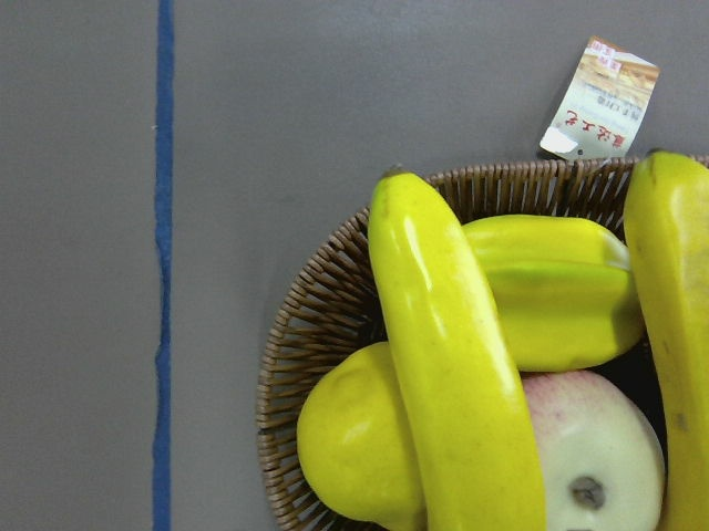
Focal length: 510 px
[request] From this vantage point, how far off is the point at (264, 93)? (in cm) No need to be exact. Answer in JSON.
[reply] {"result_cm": 29}
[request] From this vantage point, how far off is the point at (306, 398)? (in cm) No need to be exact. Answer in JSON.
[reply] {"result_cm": 23}
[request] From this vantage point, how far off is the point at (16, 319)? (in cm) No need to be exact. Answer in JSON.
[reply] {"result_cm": 29}
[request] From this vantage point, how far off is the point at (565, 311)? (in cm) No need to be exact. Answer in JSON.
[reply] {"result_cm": 21}
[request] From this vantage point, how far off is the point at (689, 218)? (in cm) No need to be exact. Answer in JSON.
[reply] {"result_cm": 18}
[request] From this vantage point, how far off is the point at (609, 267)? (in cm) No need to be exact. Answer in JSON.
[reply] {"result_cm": 21}
